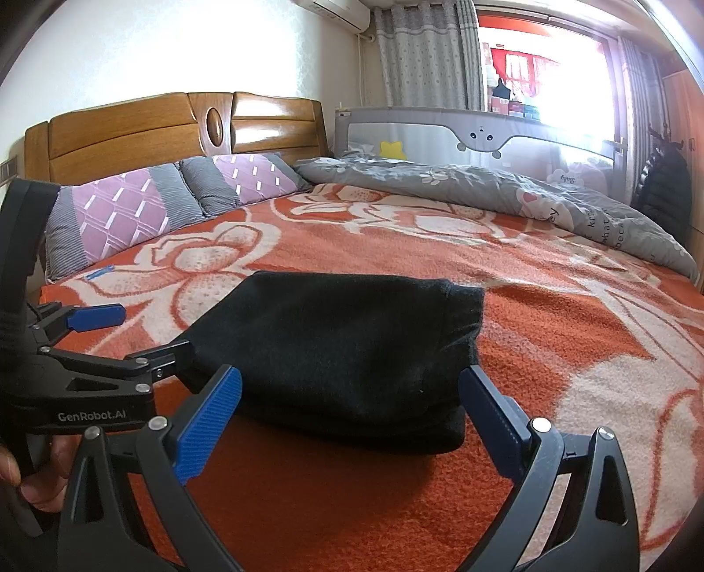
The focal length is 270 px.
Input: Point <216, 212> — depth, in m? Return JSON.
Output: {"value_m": 0.868}
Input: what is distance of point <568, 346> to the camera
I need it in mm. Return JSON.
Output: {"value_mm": 235}
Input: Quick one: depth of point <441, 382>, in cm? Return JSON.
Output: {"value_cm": 13.5}
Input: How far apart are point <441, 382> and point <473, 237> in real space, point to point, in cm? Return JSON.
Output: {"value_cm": 53.5}
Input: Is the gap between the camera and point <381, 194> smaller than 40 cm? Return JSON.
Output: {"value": false}
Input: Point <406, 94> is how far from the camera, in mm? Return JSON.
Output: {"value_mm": 1857}
